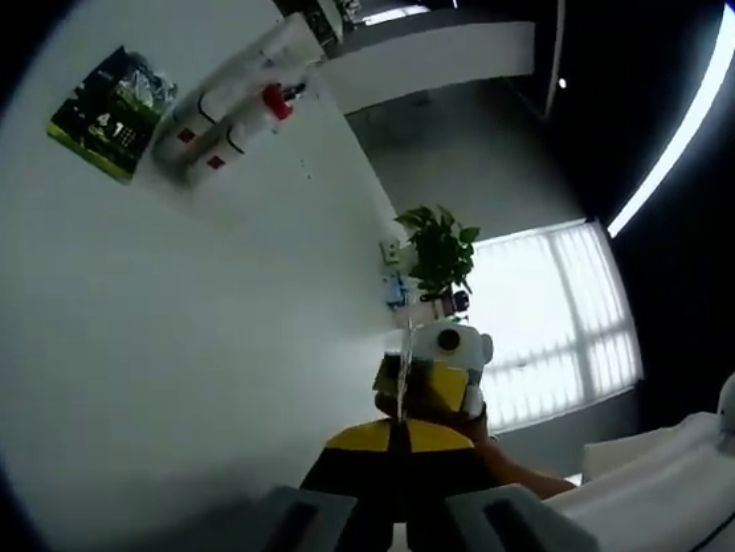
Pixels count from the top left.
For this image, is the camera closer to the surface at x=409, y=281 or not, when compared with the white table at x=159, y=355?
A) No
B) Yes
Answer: A
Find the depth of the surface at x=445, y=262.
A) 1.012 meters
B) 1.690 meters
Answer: A
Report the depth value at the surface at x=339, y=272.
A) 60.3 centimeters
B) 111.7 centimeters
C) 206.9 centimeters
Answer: A
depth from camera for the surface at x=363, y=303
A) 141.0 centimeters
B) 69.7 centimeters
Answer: B
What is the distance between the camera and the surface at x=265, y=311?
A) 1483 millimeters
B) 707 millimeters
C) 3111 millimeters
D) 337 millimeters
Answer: D
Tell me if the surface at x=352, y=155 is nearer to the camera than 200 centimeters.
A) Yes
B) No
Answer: A
